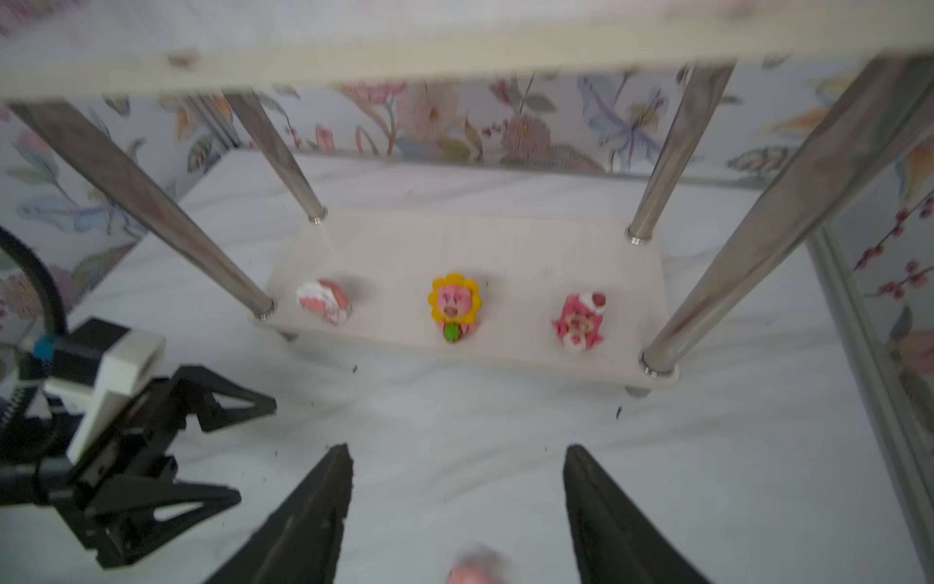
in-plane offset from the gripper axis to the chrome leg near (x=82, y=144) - left by 254 mm, then up by 62 mm
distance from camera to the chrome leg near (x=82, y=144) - 226 mm
